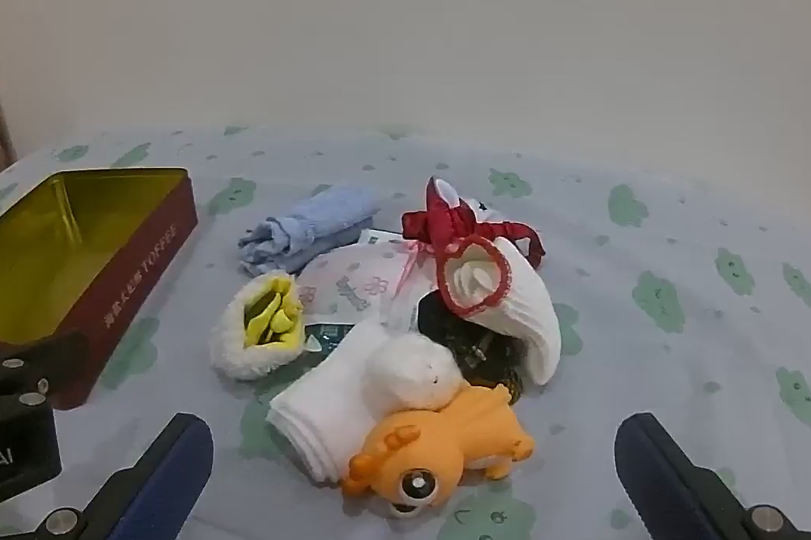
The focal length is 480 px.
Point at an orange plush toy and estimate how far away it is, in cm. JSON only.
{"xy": [418, 454], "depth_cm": 18.3}
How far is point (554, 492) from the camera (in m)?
0.221
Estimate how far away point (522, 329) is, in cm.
24.7
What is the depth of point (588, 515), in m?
0.210
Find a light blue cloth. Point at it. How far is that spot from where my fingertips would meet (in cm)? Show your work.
Where the fingertips would meet: at (415, 409), depth ~ 12.9 cm
Light blue cloth: at (323, 222), depth ~ 34.0 cm
Forward = object depth - fingertip depth = 34.0 - 12.9 = 21.1 cm
Right of the fingertips ~ -6.4 cm
Down from the fingertips ~ -7.6 cm
Total distance = sqrt(forward**2 + right**2 + down**2) = sqrt(21.1**2 + (-6.4)**2 + (-7.6)**2) = 23.3 cm
